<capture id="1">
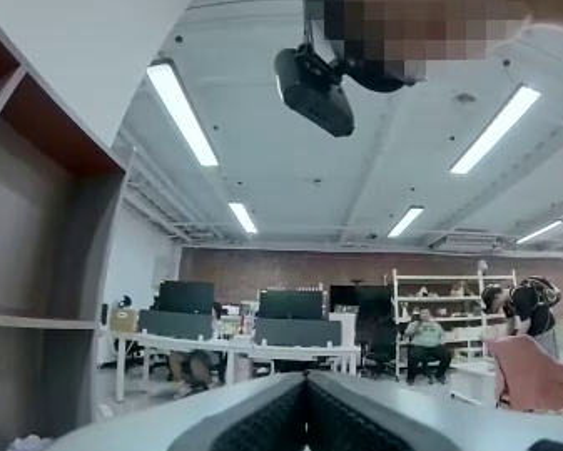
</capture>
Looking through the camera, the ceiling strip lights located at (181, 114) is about 1.84 metres away.
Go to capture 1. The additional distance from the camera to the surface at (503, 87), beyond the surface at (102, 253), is 1.22 metres.
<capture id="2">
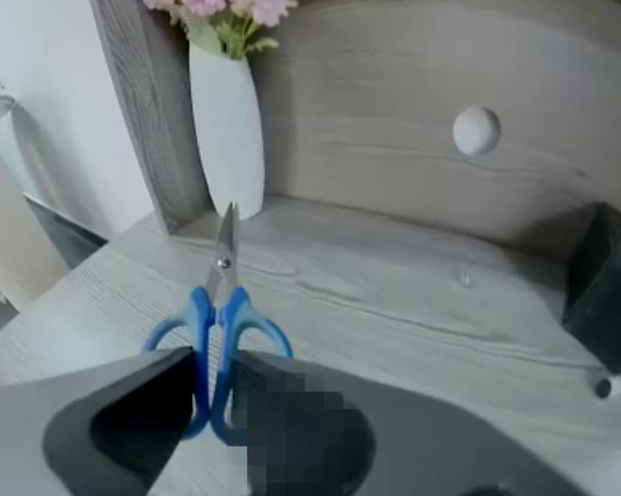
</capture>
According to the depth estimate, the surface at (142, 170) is 0.21 metres from the camera.
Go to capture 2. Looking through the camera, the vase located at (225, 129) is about 0.22 metres away.
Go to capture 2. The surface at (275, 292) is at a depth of 0.21 metres.
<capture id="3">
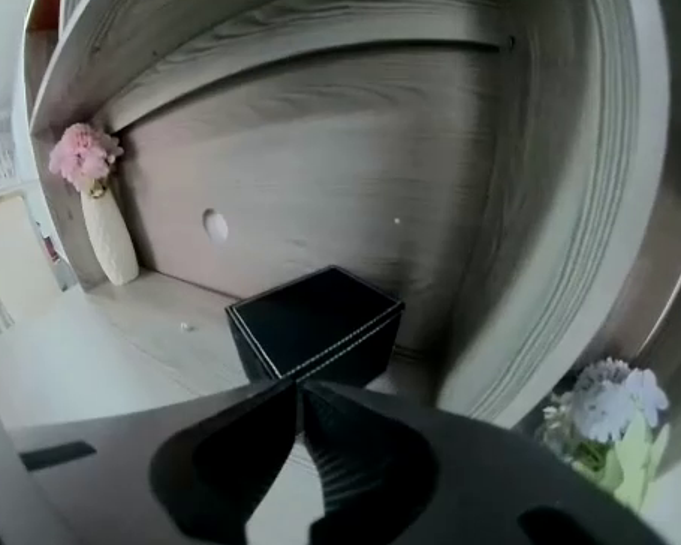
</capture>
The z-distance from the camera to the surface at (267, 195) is 0.22 metres.
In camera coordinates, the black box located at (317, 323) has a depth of 0.16 metres.
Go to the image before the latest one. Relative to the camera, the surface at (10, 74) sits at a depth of 0.31 metres.
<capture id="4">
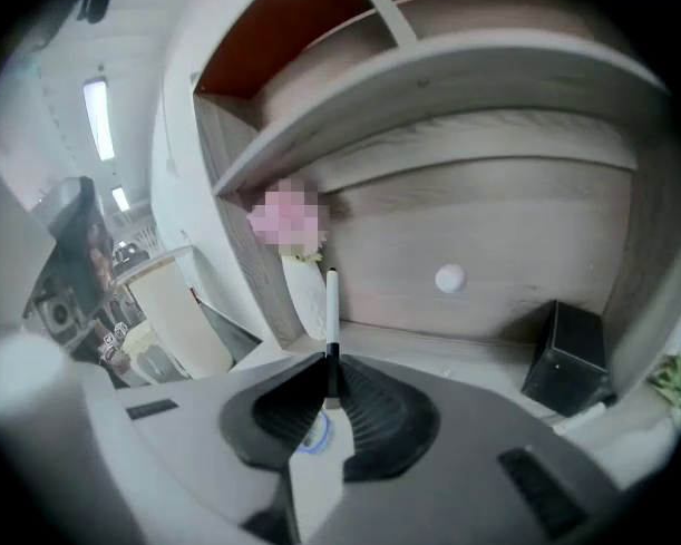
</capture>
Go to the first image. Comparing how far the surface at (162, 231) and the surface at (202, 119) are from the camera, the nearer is the surface at (202, 119).
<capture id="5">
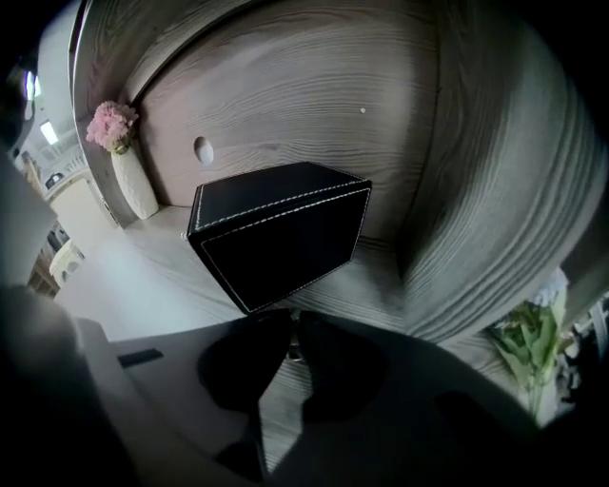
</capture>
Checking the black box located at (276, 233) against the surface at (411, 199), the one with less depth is the black box located at (276, 233).
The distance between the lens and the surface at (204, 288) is 0.13 metres.
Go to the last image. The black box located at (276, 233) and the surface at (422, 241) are 0.12 metres apart.
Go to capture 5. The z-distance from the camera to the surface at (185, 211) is 0.27 metres.
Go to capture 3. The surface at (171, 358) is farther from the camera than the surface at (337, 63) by 0.06 metres.
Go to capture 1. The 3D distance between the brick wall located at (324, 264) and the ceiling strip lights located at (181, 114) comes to 3.75 metres.
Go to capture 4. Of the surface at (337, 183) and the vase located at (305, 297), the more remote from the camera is the vase located at (305, 297).
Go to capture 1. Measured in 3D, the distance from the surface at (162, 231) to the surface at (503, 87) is 5.57 metres.
